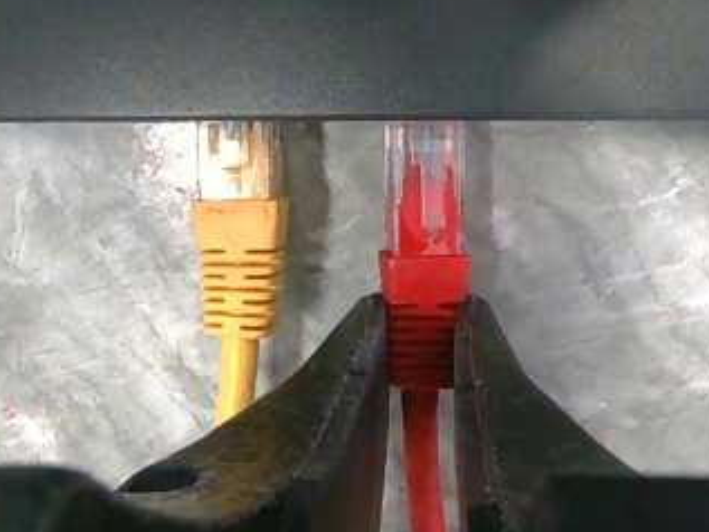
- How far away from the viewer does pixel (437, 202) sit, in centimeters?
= 13.6
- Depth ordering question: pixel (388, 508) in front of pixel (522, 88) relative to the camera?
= Nope.
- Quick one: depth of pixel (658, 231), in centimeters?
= 14.6
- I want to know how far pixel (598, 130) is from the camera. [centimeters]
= 14.4
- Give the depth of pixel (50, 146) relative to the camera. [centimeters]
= 15.7
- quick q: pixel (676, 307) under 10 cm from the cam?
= Nope.
